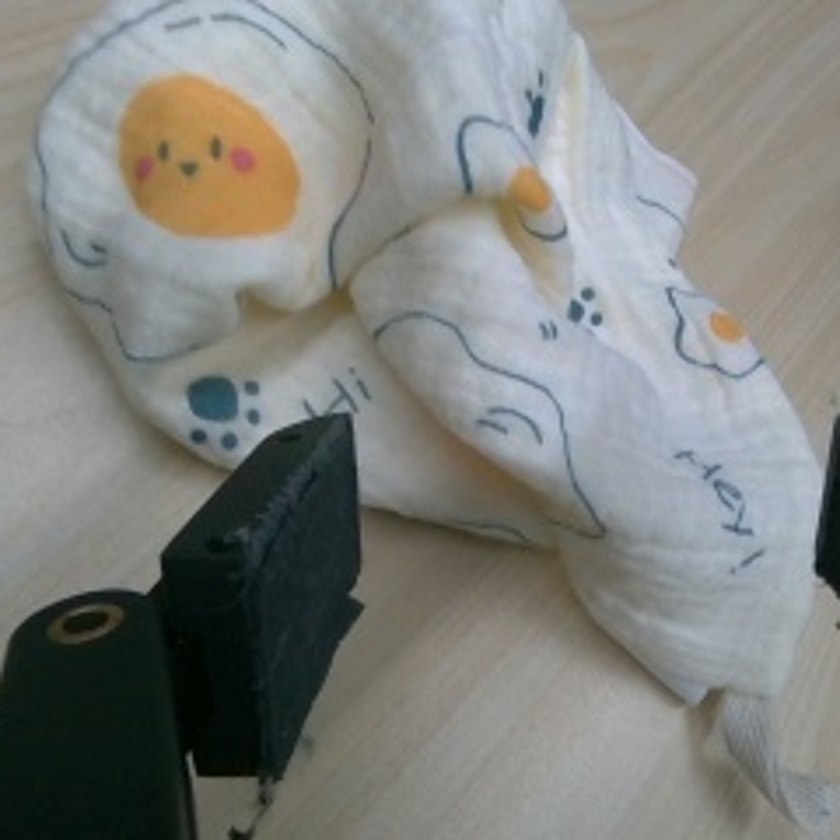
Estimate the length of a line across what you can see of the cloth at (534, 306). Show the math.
True span ≈ 16.9 cm
Edge pixels: (64, 70), (808, 444)
Span in the image = sqrt((808 - 64)^2 + (444 - 70)^2) = 833 px
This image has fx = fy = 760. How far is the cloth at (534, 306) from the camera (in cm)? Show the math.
Distance from the camera = focal length * true span / span in the image = 760 * 16.9 / 833 = 15.4 cm
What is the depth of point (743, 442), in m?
0.173
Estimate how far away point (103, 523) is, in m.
0.139
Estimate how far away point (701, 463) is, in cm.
15.8
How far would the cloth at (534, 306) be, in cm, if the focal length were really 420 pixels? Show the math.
Distance from the camera = focal length * true span / span in the image = 420 * 16.9 / 833 = 8.5 cm
